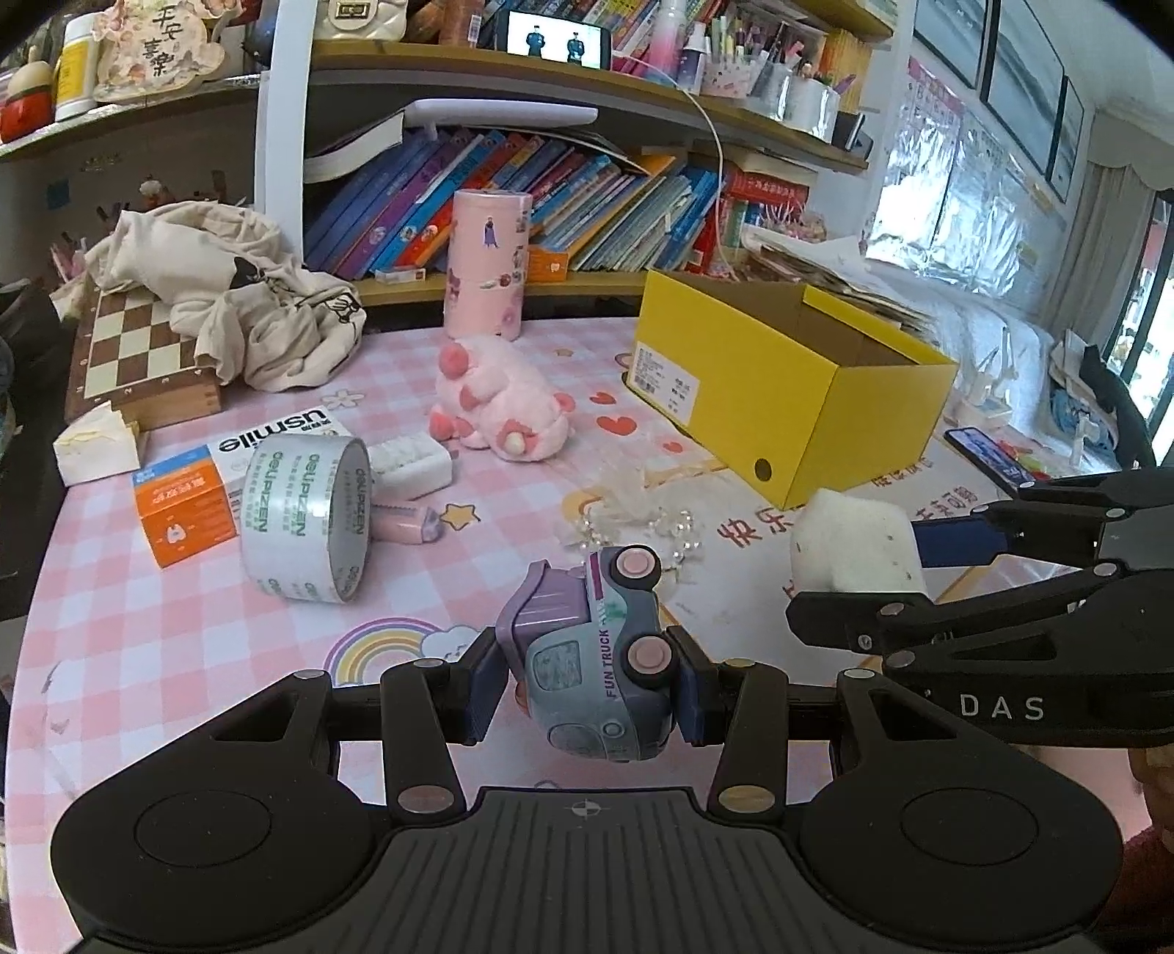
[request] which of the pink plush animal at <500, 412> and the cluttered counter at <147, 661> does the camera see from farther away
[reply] Of the pair the pink plush animal at <500, 412> and the cluttered counter at <147, 661>, the one farther out is the pink plush animal.
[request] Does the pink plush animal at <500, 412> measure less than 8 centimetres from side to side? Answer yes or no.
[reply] no
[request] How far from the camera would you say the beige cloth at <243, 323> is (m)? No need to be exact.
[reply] From the viewpoint of this photo, the beige cloth at <243, 323> is 0.38 metres away.
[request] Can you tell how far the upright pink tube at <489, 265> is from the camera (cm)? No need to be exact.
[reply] In camera coordinates, the upright pink tube at <489, 265> has a depth of 51 centimetres.
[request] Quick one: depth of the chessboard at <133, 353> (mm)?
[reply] The chessboard at <133, 353> lies at roughly 327 millimetres from the camera.
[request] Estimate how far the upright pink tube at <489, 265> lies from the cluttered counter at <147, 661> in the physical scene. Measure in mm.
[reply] The cluttered counter at <147, 661> and the upright pink tube at <489, 265> sit about 461 millimetres from each other.
